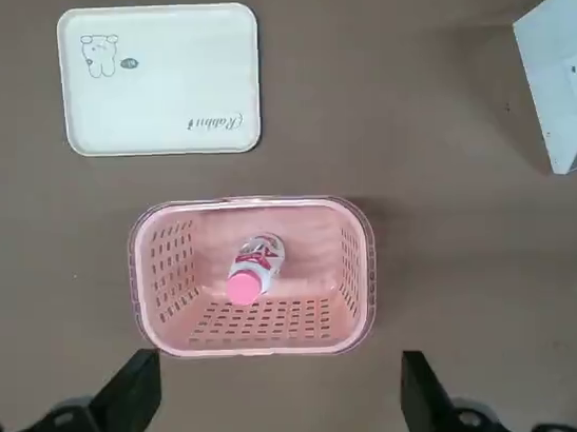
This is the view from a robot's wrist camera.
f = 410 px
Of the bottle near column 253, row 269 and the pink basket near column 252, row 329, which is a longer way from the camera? pink basket
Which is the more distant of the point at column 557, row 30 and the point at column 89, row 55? point at column 89, row 55
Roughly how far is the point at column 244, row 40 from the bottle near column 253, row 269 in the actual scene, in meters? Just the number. 0.364
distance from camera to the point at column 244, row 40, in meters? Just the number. 0.629
